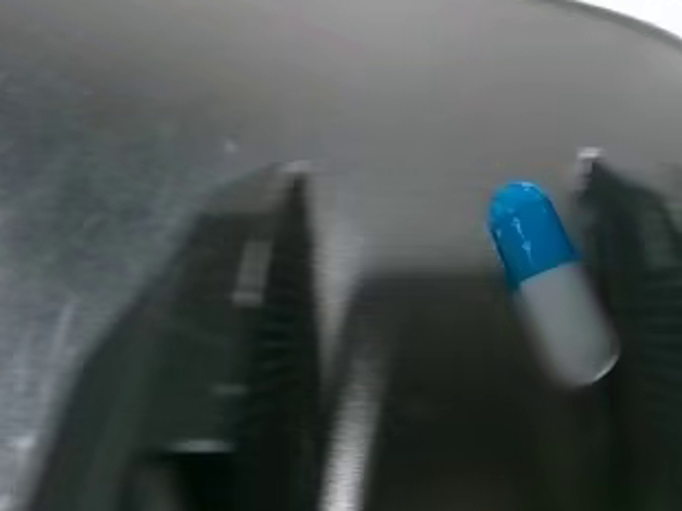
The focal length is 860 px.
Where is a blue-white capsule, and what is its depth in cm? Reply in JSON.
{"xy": [562, 314], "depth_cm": 9.2}
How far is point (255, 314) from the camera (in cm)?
6.7
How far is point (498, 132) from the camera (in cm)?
10.8
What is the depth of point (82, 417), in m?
0.062
